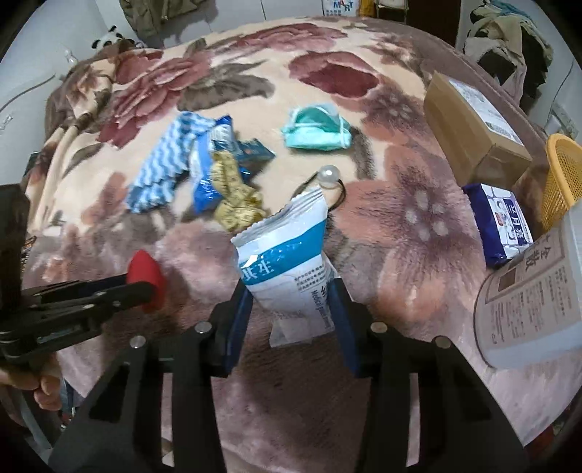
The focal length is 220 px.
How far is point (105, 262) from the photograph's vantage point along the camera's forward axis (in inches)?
9.39

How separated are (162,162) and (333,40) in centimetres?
56.1

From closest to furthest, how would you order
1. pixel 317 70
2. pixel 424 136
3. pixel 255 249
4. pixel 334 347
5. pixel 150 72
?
pixel 255 249, pixel 334 347, pixel 424 136, pixel 317 70, pixel 150 72

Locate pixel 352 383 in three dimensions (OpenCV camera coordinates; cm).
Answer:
(4.8, 11.2, 13.2)

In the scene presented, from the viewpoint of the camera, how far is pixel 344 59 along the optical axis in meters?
0.35

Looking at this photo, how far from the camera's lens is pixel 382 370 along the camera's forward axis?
5.4 centimetres

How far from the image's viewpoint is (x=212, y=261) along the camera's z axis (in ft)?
0.71

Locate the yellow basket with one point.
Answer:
(564, 175)

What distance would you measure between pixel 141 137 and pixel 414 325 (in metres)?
0.57

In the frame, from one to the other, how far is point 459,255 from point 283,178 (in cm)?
19.8

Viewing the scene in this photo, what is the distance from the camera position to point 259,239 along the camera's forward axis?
0.10 meters

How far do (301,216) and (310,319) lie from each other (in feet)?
0.20

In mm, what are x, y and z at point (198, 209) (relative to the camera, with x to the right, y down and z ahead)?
(-88, -22, 209)

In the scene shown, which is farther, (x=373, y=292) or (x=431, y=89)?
(x=431, y=89)

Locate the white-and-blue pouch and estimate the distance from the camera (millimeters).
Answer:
(287, 269), 103 millimeters

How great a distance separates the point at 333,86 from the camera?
299 mm

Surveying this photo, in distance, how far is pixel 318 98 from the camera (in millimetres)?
283

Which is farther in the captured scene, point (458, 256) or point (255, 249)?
point (458, 256)

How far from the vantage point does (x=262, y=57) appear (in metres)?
0.43

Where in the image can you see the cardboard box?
[473,127]

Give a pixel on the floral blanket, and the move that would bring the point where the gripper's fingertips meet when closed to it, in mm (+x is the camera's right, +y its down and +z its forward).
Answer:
(418, 226), offset (119, -42, 51)
